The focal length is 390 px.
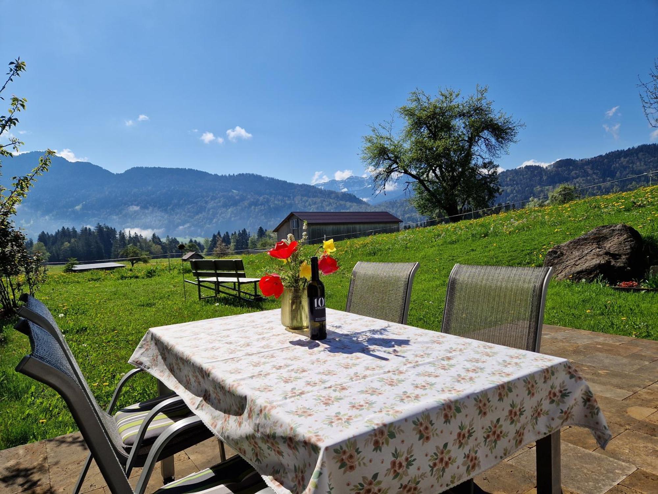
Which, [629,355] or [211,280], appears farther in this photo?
[211,280]

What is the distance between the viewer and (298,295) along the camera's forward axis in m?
1.90

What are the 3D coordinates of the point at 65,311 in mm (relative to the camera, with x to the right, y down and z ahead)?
(-5158, 1268, 7688)

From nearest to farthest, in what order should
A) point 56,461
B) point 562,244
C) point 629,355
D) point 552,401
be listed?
point 552,401 → point 56,461 → point 629,355 → point 562,244

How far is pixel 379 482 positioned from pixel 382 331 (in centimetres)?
102

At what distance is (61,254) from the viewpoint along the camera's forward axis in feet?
246

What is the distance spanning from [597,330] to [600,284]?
214 centimetres

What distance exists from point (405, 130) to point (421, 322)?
21.5 m

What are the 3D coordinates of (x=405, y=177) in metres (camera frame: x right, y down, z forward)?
(5.17, -4.70, 26.50)

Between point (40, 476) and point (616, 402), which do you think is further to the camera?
point (616, 402)

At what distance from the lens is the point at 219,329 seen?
2062 mm

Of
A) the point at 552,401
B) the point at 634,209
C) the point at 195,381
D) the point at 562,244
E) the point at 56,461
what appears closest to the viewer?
the point at 552,401

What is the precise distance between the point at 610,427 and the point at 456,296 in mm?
1182

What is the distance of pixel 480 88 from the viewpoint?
24.0 meters

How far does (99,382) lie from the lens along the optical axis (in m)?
3.75

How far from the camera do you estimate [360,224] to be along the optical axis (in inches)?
1542

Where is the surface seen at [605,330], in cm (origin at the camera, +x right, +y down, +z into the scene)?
(312, 94, 443)

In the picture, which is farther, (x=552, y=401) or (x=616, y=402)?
(x=616, y=402)

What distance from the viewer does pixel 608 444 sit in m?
2.14

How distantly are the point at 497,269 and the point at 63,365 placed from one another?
1.88m

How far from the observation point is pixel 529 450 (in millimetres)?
2133

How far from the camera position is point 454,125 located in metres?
24.3

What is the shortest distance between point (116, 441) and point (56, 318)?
683 cm
